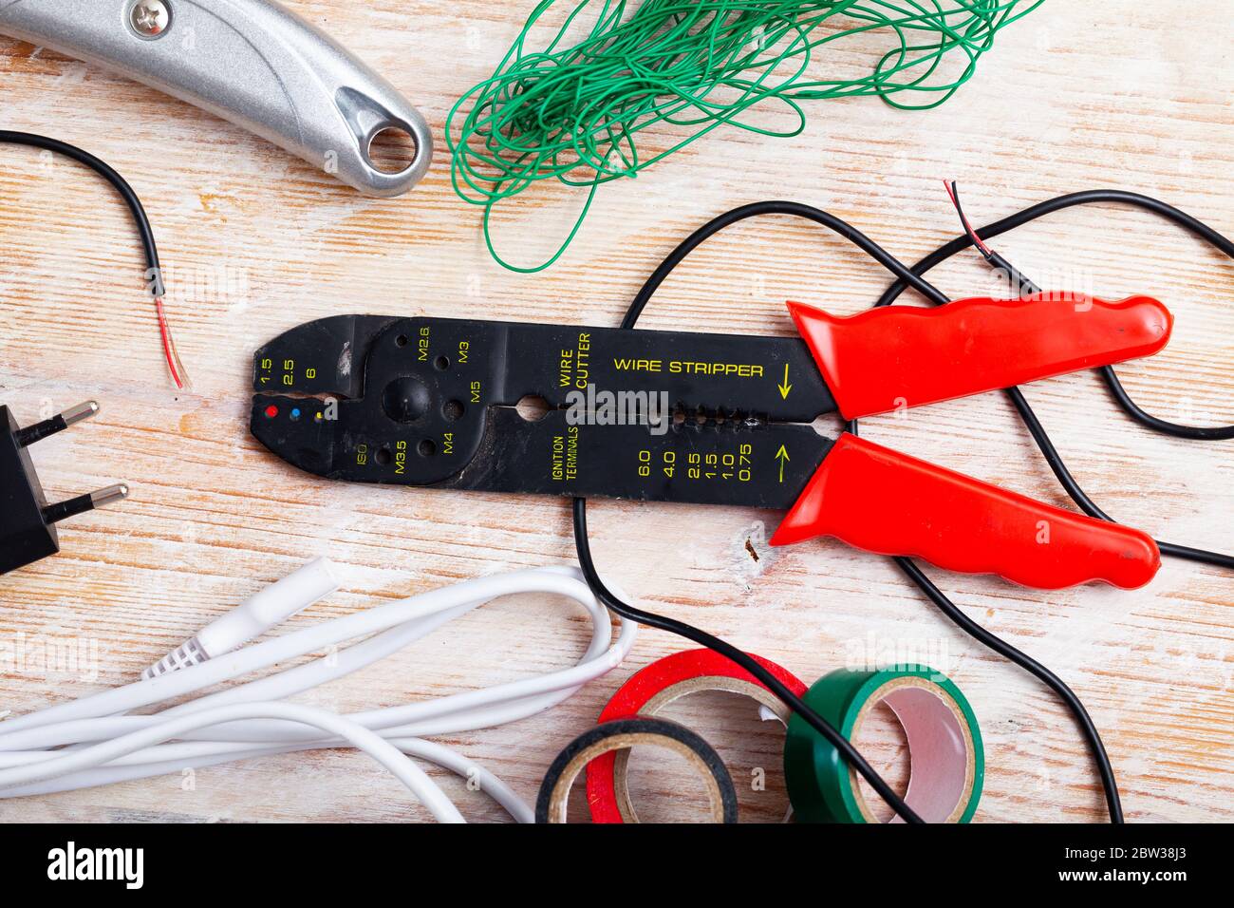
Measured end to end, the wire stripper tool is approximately 22.5cm.
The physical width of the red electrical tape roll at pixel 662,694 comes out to 4.7cm.
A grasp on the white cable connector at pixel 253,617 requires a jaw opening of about 0.9cm.
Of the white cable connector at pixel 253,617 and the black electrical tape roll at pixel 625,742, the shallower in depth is the black electrical tape roll.
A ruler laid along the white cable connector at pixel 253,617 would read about 5.2cm.
